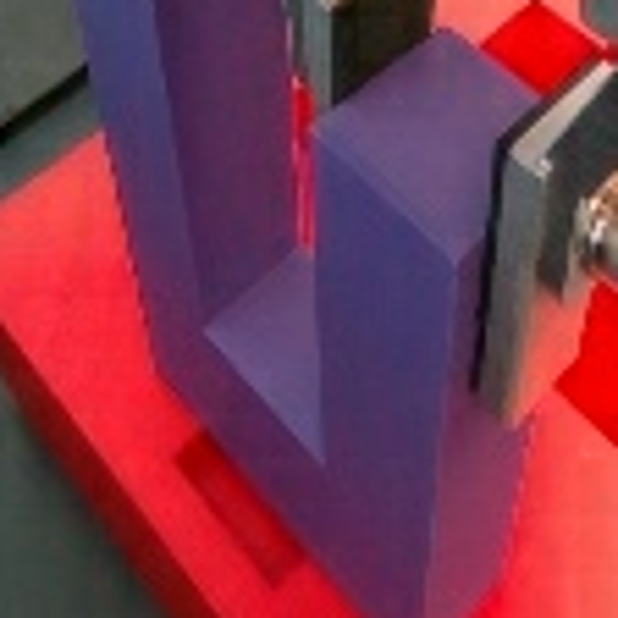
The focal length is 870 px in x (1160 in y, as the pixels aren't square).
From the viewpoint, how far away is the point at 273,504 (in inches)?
8.38

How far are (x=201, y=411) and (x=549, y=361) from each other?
0.117 metres

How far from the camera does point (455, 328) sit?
0.418 ft

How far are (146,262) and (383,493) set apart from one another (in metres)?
0.082

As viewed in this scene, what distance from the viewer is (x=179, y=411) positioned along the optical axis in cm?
23.4

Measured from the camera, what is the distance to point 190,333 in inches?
8.42

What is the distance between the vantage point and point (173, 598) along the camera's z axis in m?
0.236

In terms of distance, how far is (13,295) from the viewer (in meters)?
0.259

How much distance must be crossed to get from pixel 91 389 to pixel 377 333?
119 mm

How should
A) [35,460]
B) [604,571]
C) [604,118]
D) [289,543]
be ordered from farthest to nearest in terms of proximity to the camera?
[35,460]
[289,543]
[604,571]
[604,118]

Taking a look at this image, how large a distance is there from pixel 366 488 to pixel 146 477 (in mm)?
76

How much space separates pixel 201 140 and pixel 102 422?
0.257ft

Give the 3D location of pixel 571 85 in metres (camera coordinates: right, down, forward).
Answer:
(0.035, -0.022, 0.118)

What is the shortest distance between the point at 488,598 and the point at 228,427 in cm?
7.1

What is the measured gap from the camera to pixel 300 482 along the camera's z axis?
19.6 centimetres

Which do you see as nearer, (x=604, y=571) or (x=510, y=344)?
(x=510, y=344)

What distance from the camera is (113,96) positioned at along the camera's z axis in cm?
19.1

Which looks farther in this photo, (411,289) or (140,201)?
(140,201)

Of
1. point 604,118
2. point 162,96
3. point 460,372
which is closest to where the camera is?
point 604,118

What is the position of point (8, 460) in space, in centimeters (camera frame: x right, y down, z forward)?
(-10.0, 3.9, 29.6)

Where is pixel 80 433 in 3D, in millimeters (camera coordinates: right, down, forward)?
(-61, 25, 236)

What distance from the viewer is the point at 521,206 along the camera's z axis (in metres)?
0.114

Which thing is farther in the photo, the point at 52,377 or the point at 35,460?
the point at 35,460
